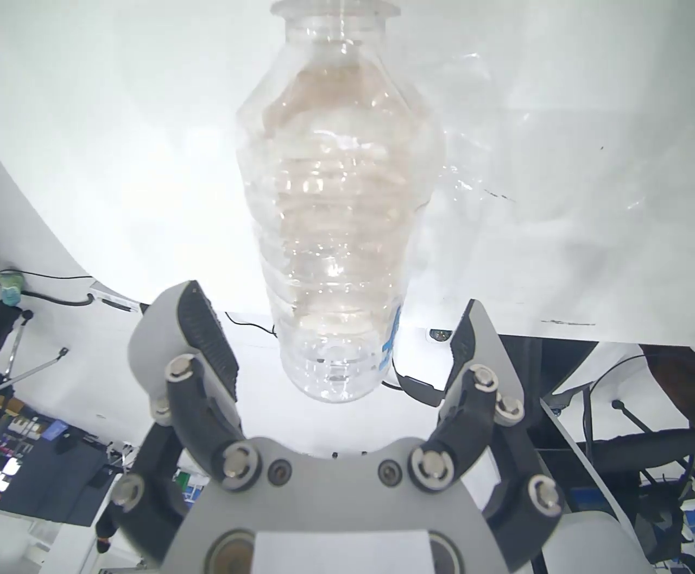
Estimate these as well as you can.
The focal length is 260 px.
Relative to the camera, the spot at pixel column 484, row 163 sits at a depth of 10.8 cm.
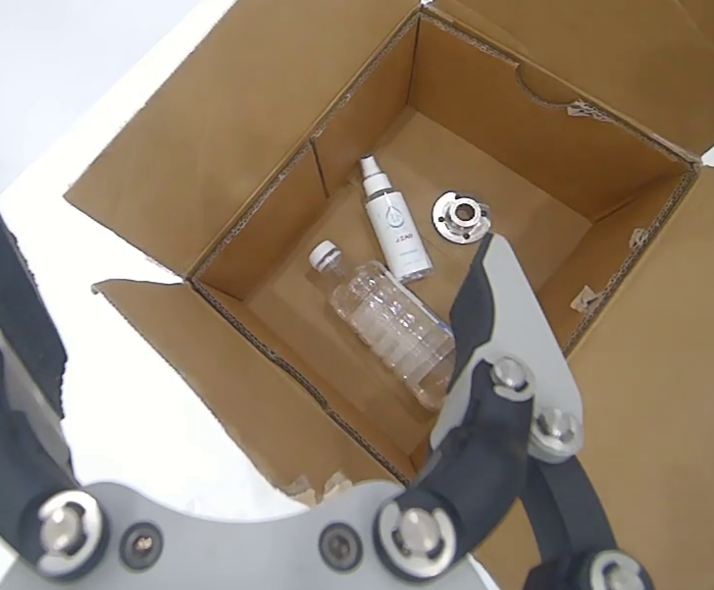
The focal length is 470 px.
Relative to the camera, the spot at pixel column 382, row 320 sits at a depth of 46.0 cm.
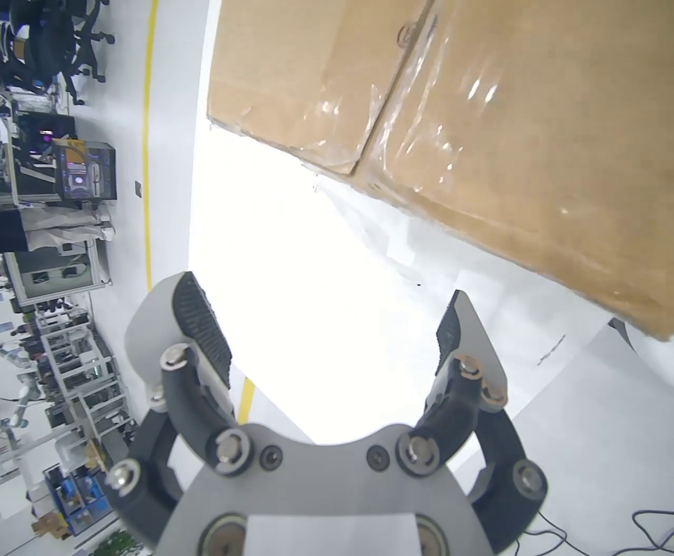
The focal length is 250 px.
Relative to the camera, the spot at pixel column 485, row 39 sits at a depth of 7.1 cm.
